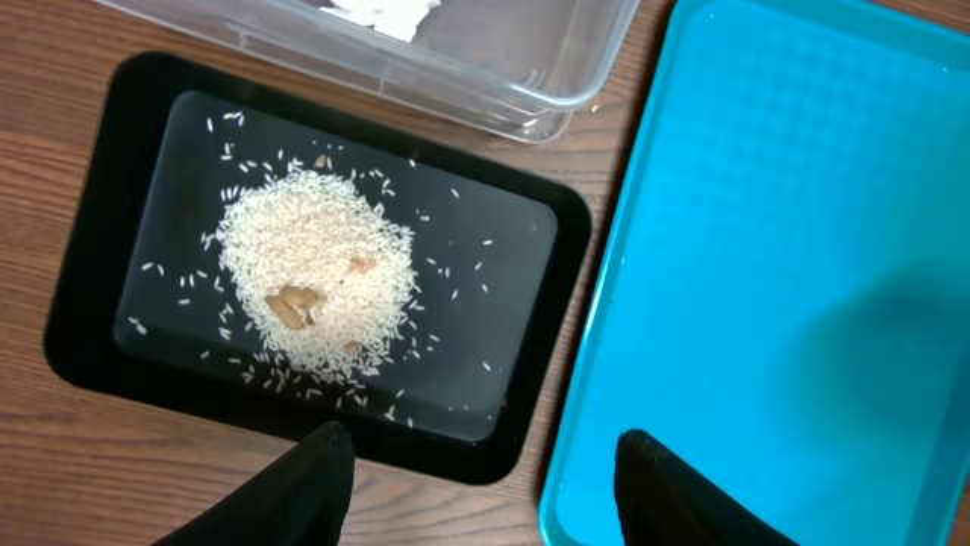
- Is the horizontal gap from the black tray seen at column 159, row 173 to the right edge bigger than half the image width?
- Yes
- Would the small brown food scrap seen at column 284, row 311 be right of centre in a horizontally flipped copy of this image?
- Yes
